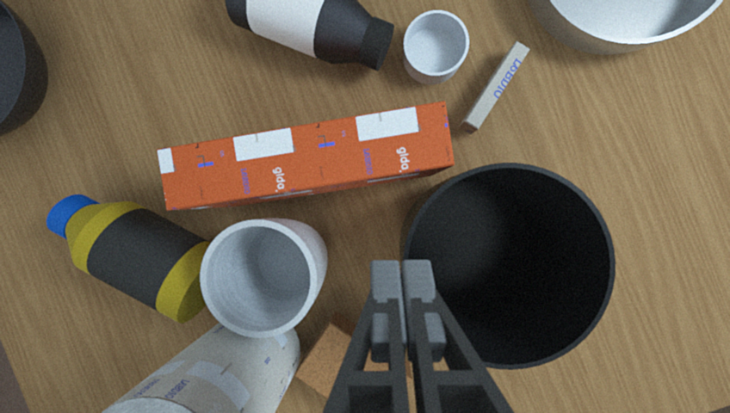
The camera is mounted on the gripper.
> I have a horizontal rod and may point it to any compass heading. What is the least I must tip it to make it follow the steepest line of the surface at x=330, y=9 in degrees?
2 degrees
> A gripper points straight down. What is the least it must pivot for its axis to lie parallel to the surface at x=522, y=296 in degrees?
3 degrees
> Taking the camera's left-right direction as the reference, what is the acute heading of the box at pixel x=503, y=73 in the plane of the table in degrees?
58 degrees
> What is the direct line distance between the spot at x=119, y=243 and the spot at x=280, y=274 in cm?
10.2 centimetres
